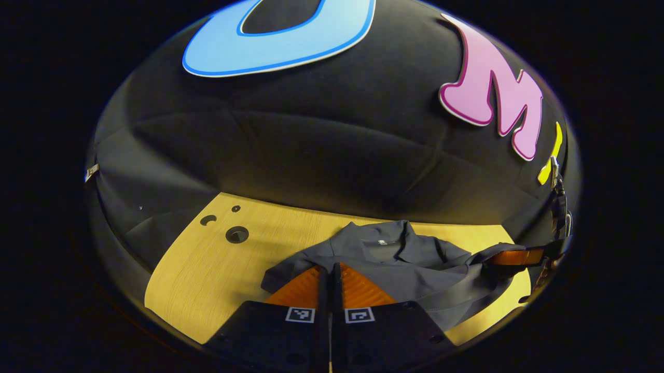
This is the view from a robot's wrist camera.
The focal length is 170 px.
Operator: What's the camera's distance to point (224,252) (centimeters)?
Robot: Point (224,252) sits about 26.5 cm away.
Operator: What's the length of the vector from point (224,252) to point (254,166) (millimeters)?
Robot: The distance is about 209 mm.
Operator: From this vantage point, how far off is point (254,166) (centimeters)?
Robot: 28.9 cm, roughly.
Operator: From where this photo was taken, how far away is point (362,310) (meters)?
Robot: I'd say 0.063 m.
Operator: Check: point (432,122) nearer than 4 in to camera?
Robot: no
